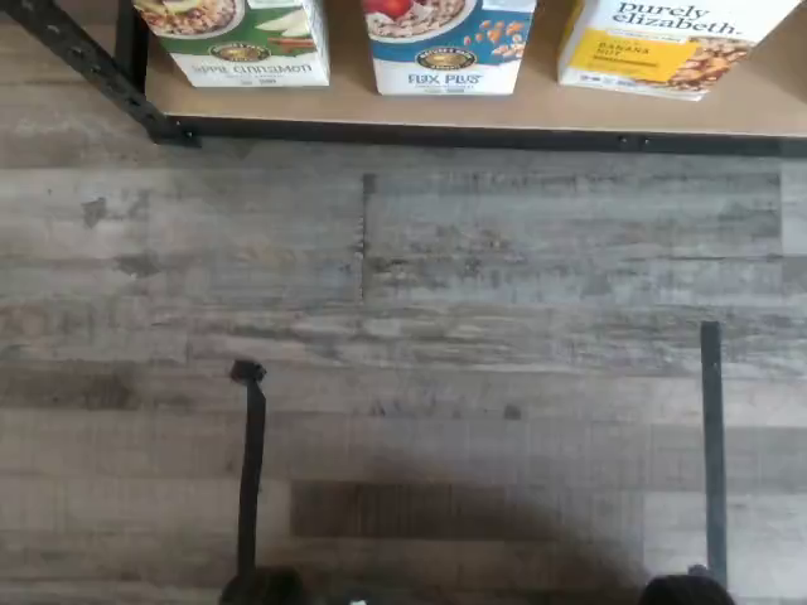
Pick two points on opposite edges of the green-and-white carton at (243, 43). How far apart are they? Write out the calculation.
Real span ~ 13.2 cm
Edges: (162, 43), (325, 43)
Span in the image = 325 - 162 = 163 px
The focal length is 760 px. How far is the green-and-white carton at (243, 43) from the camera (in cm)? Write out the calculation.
Distance from the camera = focal length * real span / span in the image = 760 * 13.2 / 163 = 61.5 cm
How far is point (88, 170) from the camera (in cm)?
80.1
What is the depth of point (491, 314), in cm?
77.4
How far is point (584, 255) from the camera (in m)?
0.78
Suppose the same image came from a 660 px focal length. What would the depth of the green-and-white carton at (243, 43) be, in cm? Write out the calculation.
Distance from the camera = focal length * real span / span in the image = 660 * 13.2 / 163 = 53.4 cm
